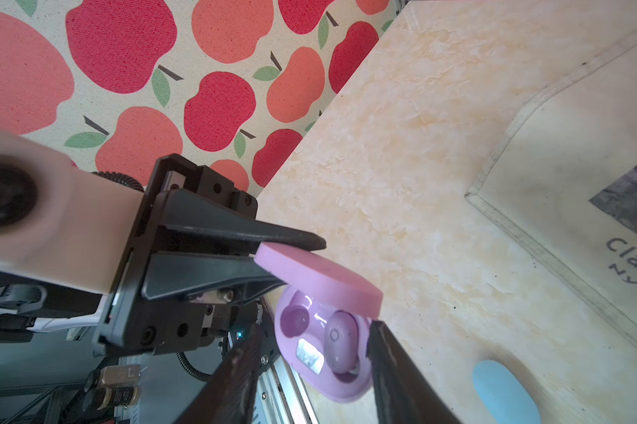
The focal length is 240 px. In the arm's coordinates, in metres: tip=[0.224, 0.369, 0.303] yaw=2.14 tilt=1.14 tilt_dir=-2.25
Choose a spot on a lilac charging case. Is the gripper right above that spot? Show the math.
Lilac charging case: at (316, 368)
Where the gripper would land: (323, 339)
Offset right in the image: about -0.009 m
Offset up in the image: about -0.010 m
Image right, in the arm's axes = (cos(yaw), sin(yaw)) = (cos(2.14), sin(2.14)) = (-0.539, 0.842)
Image up, in the arm's axes = (-sin(yaw), cos(yaw)) = (-0.842, -0.539)
Move = offset right * image right + offset up * image up = -0.009 * (-0.539, 0.842) + (-0.010) * (-0.842, -0.539) = (0.013, -0.002) m
Goal = tip + move = (0.224, 0.369) + (0.013, -0.002) = (0.237, 0.367) m
Length of the move = sqrt(0.013^2 + (-0.002)^2) = 0.013 m
Lined up (within 0.02 m)? 0.013 < 0.02, so yes
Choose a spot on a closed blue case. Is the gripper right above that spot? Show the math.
Closed blue case: at (504, 392)
Where the gripper would land: (323, 339)
Offset right in the image: about 0.044 m
Offset up in the image: about -0.028 m
Image right, in the arm's axes = (cos(yaw), sin(yaw)) = (cos(2.14), sin(2.14)) = (-0.539, 0.842)
Image up, in the arm's axes = (-sin(yaw), cos(yaw)) = (-0.842, -0.539)
Move = offset right * image right + offset up * image up = 0.044 * (-0.539, 0.842) + (-0.028) * (-0.842, -0.539) = (0.000, 0.052) m
Goal = tip + move = (0.224, 0.369) + (0.000, 0.052) = (0.224, 0.421) m
Length of the move = sqrt(0.000^2 + 0.052^2) = 0.052 m
Lined up (within 0.02 m)? 0.052 >= 0.02, so no
